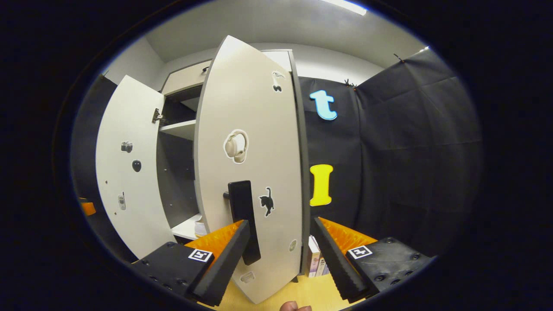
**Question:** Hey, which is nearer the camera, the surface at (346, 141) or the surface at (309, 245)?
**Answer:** surface at (309, 245)

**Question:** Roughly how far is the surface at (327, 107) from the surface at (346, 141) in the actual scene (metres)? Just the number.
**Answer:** 0.313

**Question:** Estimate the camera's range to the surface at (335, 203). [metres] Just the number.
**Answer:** 0.887

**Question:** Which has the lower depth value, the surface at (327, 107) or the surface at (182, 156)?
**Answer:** surface at (182, 156)

